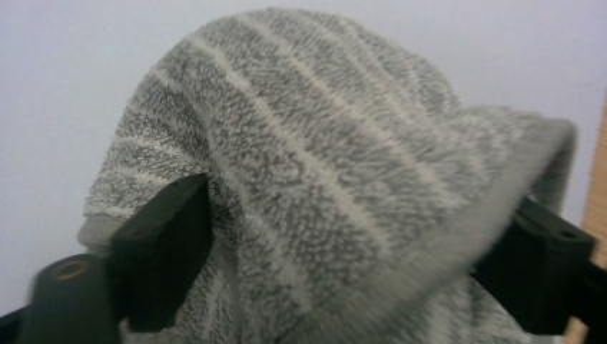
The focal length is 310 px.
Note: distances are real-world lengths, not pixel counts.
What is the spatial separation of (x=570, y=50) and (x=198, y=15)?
7.97 inches

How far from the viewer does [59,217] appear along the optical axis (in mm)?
121

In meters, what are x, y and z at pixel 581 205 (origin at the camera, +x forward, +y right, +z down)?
(0.130, 0.117, 0.014)

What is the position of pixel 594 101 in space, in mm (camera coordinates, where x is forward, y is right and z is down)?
(153, 144, -35)

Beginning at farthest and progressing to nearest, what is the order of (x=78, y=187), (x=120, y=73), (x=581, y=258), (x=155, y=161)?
(x=120, y=73)
(x=78, y=187)
(x=155, y=161)
(x=581, y=258)

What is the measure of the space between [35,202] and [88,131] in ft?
0.12

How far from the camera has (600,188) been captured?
0.13m

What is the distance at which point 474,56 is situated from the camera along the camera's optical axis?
163 mm

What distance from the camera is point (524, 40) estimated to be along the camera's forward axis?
168 mm

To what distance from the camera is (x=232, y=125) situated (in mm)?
76

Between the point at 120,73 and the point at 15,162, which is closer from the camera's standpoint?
the point at 15,162

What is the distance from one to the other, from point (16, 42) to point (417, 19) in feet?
0.69

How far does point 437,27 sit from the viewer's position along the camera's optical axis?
0.17m

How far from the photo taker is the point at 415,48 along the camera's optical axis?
0.16 meters

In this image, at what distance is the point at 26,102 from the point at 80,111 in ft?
0.09

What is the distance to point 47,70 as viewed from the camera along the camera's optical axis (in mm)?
151

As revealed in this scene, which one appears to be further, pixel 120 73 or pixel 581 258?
pixel 120 73
